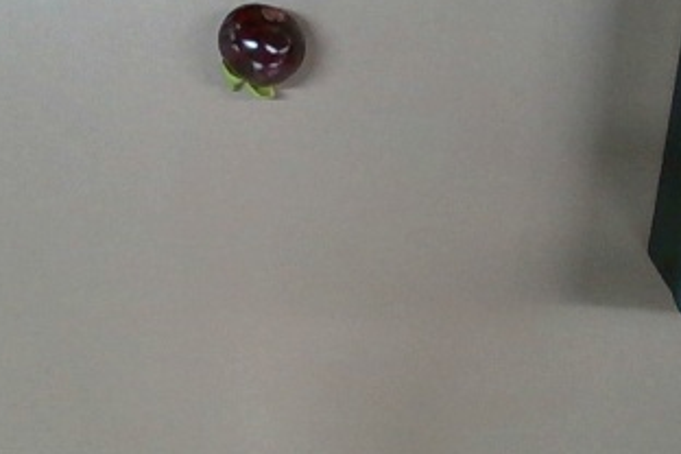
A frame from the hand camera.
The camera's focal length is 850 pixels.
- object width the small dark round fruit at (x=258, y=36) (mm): 60
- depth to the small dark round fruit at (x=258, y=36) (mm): 582
